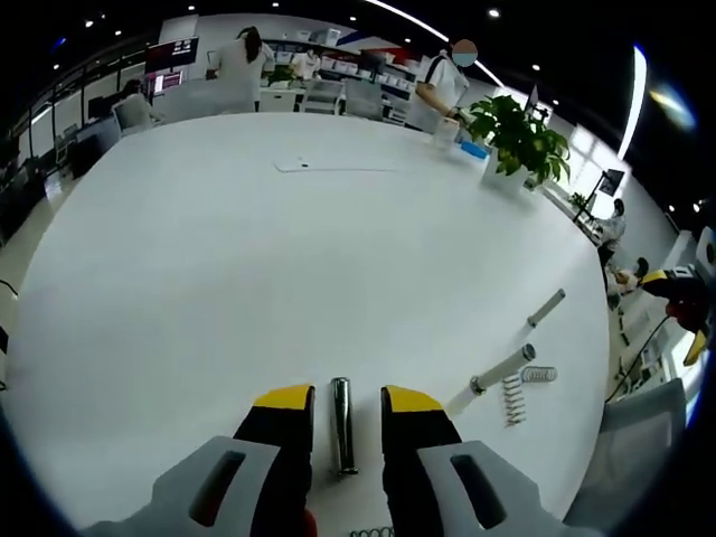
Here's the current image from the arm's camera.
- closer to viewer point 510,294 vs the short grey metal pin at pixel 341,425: The short grey metal pin at pixel 341,425
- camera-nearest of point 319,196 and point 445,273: Point 445,273
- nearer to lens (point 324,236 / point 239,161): Point 324,236
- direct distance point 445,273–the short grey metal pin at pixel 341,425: 7.4 in
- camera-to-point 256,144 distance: 15.7 in
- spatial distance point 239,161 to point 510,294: 17.6 in
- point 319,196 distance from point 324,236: 3.3 in
